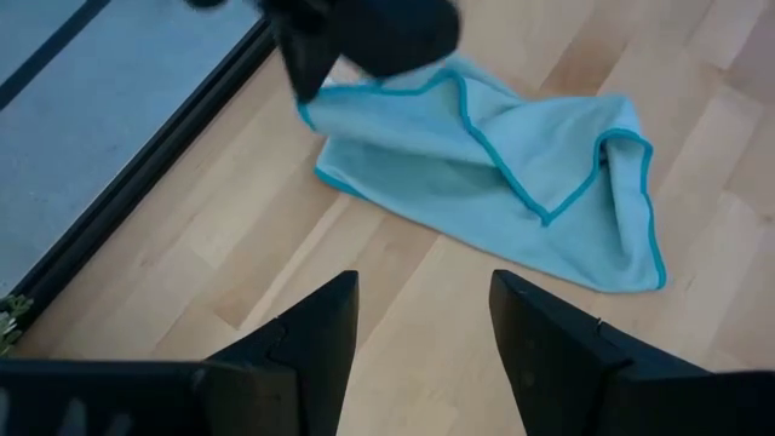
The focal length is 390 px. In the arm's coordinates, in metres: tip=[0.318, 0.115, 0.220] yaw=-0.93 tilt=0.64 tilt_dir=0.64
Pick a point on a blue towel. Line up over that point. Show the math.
Blue towel: at (515, 171)
Where the gripper would land: (404, 323)
Error right in the image ~ 0.100 m
Error up in the image ~ 0.132 m
Image right, in the arm's axes = (cos(yaw), sin(yaw)) = (cos(-0.93), sin(-0.93)) = (0.598, -0.802)
Image up, in the arm's axes = (-sin(yaw), cos(yaw)) = (0.802, 0.598)
Move = error right * image right + error up * image up = 0.100 * (0.598, -0.802) + 0.132 * (0.802, 0.598) = (0.166, -0.001) m
Goal = tip + move = (0.318, 0.115) + (0.166, -0.001) = (0.484, 0.114) m
Distance to move = sqrt(0.166**2 + (-0.001)**2) = 0.166 m
Lined up already (within 0.02 m)? 0.166 >= 0.02, so no
